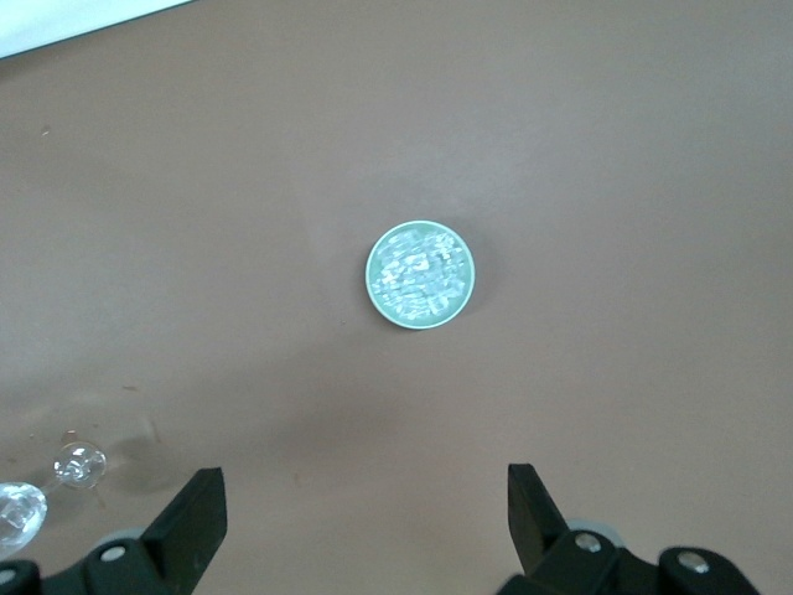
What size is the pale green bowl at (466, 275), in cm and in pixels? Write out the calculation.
True size ≈ 13.7 cm
Edges: (366, 275), (475, 275)
Size in the image = 475 - 366 = 109 px
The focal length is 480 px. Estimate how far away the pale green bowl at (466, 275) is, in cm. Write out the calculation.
Depth = focal length × true size / size in the image = 480 × 13.7 / 109 = 60.3 cm
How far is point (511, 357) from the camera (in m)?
0.663
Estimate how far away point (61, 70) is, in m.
0.616
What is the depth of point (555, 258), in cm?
65.1
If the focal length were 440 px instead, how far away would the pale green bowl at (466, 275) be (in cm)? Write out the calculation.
Depth = focal length × true size / size in the image = 440 × 13.7 / 109 = 55.3 cm
